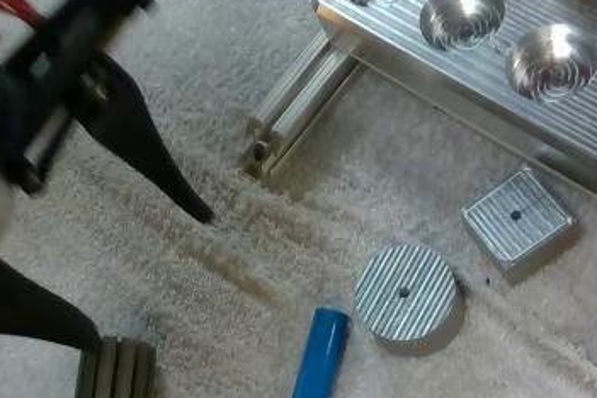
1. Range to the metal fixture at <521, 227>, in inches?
19.4in
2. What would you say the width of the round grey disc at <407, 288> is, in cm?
5.4cm
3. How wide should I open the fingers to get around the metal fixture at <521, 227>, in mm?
41mm
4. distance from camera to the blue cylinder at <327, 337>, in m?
0.523m
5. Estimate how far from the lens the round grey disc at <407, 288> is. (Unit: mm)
504mm
